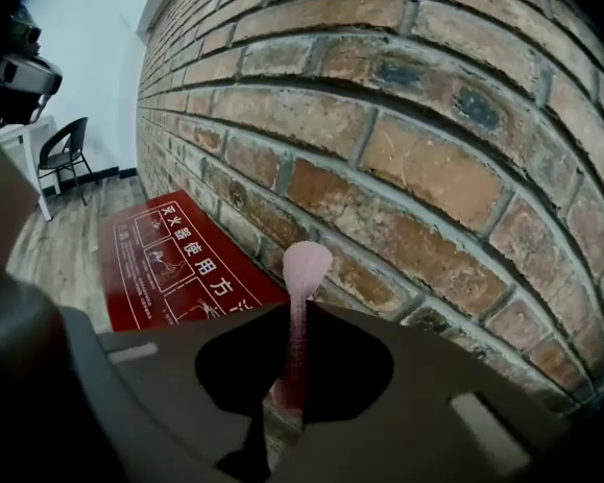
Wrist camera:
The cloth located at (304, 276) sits 11.4 cm from the camera.
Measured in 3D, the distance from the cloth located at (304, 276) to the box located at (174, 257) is 18.6 cm.
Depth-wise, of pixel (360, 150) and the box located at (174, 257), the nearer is pixel (360, 150).
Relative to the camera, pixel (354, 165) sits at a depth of 11.4 cm.
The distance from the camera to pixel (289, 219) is 17.4 cm.
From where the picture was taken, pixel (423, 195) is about 9.5 cm away.
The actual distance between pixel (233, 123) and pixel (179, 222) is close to 18.0 cm.
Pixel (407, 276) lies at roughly 12.4 cm from the camera.
